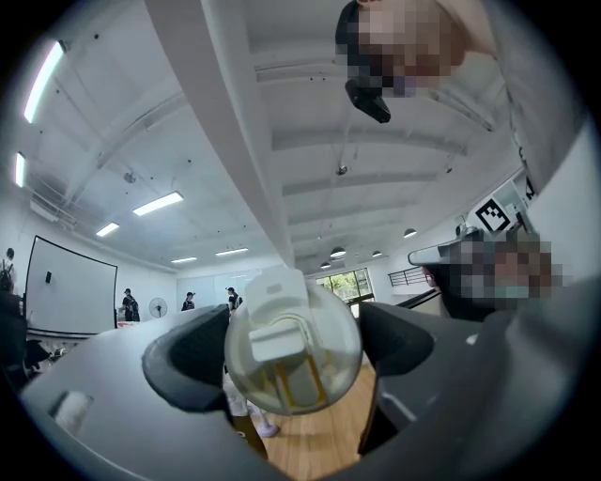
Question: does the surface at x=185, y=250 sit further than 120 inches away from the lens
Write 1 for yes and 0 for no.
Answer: 1

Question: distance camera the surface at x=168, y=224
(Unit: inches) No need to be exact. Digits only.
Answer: 138

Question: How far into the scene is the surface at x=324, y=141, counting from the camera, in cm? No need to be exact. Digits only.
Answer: 223

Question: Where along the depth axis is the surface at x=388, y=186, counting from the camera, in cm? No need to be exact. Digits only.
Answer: 385

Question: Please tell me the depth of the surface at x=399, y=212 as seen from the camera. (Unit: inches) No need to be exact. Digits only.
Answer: 203

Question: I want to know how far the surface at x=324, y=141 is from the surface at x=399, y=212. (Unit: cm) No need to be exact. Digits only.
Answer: 490

